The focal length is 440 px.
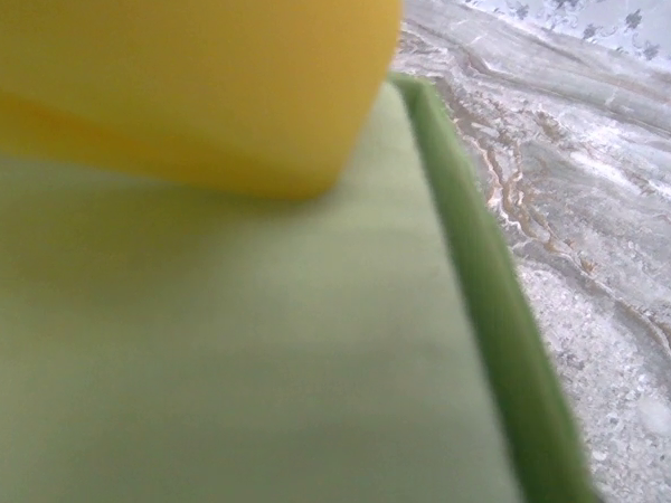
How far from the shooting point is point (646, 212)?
20.0 cm

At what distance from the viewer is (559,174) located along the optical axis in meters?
0.213

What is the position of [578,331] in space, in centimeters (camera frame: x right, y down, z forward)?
(8.4, 2.8, 14.8)

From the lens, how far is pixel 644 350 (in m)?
0.145

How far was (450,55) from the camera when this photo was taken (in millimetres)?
302

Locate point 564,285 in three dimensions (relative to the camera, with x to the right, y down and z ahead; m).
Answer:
(0.086, 0.013, 0.162)

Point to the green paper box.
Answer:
(230, 353)

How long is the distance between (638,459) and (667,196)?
0.149 m

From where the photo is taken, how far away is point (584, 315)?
0.502 ft

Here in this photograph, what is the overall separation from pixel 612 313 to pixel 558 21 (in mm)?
349

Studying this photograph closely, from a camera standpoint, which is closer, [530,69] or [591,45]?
[530,69]

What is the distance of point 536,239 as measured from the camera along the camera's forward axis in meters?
0.178

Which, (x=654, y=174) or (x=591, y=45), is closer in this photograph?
(x=654, y=174)

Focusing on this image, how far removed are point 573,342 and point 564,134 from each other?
14.6cm

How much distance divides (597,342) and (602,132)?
159 millimetres

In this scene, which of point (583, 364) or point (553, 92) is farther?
point (553, 92)

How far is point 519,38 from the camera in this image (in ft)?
1.124

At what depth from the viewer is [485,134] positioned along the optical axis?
0.763ft
